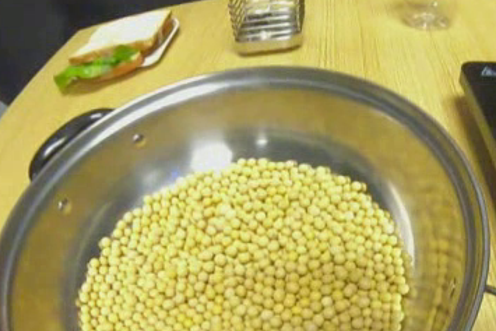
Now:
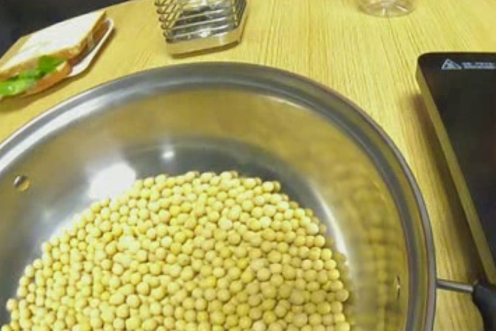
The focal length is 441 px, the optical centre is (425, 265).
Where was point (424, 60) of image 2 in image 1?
[466, 68]
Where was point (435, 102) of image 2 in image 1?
[478, 104]
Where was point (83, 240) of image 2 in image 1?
[183, 201]
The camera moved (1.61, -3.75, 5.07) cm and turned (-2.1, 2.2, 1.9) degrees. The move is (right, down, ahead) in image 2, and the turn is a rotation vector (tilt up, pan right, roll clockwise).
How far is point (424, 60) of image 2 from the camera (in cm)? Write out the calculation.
In image 1: (466, 68)
Lens distortion: too large to triangulate
Depth by eye: about 25.8 cm
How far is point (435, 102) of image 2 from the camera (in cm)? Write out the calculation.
In image 1: (478, 104)
Lens distortion: too large to triangulate
Depth by eye: about 23.7 cm
